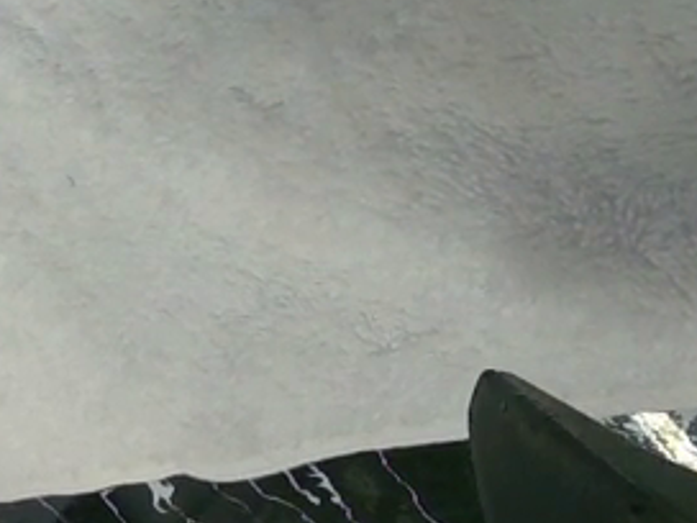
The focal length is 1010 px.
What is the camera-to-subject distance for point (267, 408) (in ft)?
0.837

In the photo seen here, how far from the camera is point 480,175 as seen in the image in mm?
176

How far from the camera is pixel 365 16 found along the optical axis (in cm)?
16.3

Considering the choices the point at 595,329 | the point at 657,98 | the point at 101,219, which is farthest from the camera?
the point at 101,219

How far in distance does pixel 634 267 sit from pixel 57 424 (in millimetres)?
206

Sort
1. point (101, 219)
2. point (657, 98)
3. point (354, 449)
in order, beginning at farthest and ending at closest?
point (354, 449) > point (101, 219) > point (657, 98)

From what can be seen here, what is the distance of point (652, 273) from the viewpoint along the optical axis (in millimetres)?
175

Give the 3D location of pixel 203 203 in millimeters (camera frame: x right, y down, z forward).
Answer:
(-31, -12, 211)

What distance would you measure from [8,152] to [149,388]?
0.080m

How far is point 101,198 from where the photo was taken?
225mm

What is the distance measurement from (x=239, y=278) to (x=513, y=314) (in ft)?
0.205

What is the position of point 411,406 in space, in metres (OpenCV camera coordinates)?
(0.013, 0.032, 0.227)

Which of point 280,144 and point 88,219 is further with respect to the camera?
point 88,219

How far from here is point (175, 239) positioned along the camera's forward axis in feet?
0.737

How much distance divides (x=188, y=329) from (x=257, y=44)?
9.3 cm

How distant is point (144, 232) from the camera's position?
22.7 centimetres

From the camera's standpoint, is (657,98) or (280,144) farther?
(280,144)

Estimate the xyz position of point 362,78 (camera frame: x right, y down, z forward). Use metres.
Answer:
(0.002, -0.031, 0.172)

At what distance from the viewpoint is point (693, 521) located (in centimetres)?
9.2

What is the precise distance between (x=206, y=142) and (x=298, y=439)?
93mm

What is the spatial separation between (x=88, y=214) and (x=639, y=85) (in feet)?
0.430

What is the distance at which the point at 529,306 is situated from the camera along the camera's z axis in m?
0.192
